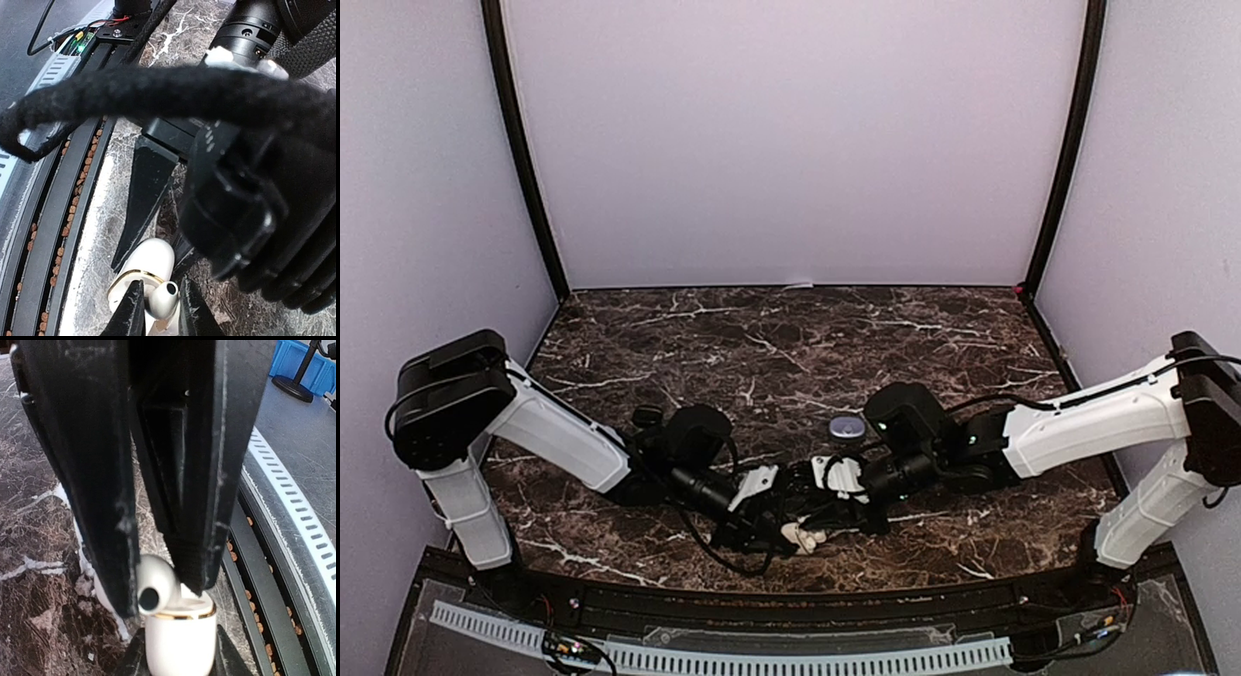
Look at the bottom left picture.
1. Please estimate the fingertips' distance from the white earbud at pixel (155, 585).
The gap is 5.1 cm.
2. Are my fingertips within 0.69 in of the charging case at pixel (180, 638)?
Nope
